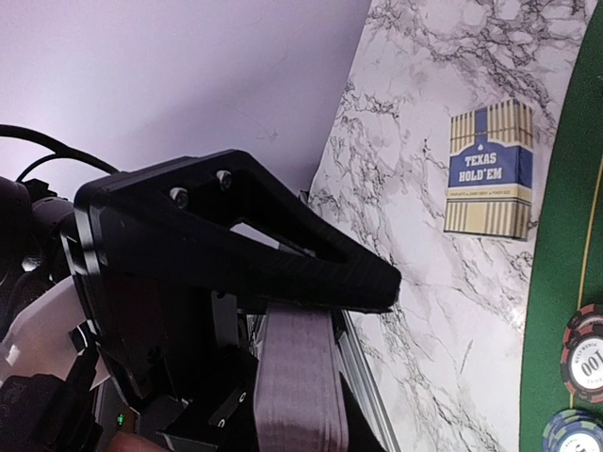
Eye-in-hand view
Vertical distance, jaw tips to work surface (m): 0.156
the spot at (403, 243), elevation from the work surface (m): 0.000
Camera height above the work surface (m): 0.190
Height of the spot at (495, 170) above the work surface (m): 0.020
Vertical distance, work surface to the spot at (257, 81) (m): 0.131
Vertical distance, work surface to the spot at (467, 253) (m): 0.000
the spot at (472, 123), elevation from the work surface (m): 0.020
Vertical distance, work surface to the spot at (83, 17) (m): 0.444
